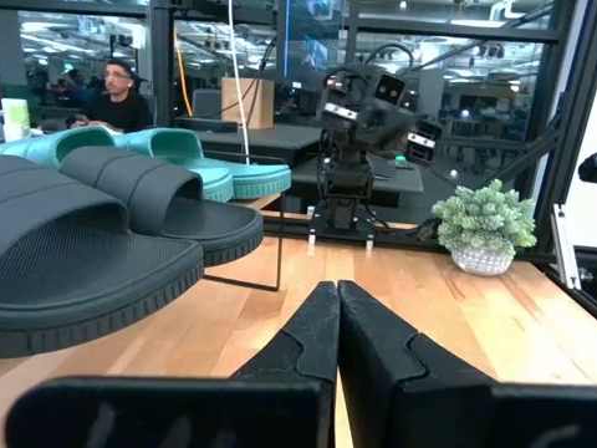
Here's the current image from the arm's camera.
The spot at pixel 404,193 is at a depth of 1.070 meters.
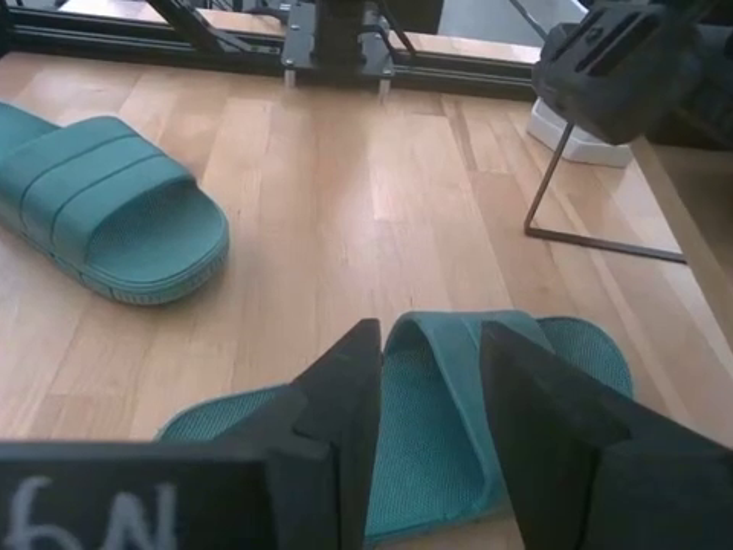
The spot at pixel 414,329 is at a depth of 0.265 meters.
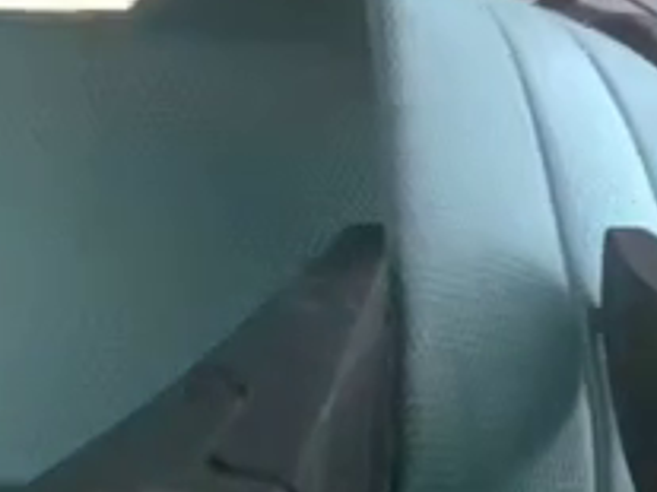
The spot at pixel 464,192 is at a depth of 0.103 meters.
